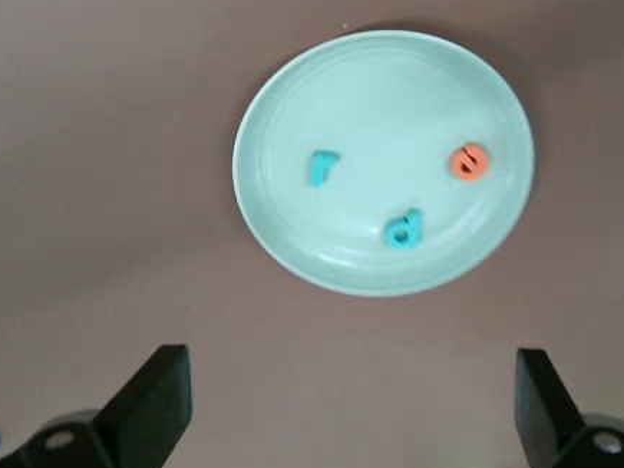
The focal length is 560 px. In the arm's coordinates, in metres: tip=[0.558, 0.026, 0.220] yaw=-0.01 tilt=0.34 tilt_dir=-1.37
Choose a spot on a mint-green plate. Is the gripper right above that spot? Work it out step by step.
Mint-green plate: at (389, 99)
Spot straight below the gripper: (349, 103)
Gap right in the picture: about 0.027 m
Gap up in the picture: about 0.002 m
Picture right, in the arm's axes = (cos(yaw), sin(yaw)) = (cos(-0.01), sin(-0.01)) = (1.000, -0.010)
Picture up, in the arm's axes = (-sin(yaw), cos(yaw)) = (0.010, 1.000)
Move = gap right * picture right + gap up * picture up = 0.027 * (1.000, -0.010) + 0.002 * (0.010, 1.000) = (0.027, 0.002) m
Target = tip + move = (0.558, 0.026) + (0.027, 0.002) = (0.585, 0.028) m
Distance to move = sqrt(0.027^2 + 0.002^2) = 0.027 m
Lined up (within 0.02 m)? 0.027 >= 0.02, so no
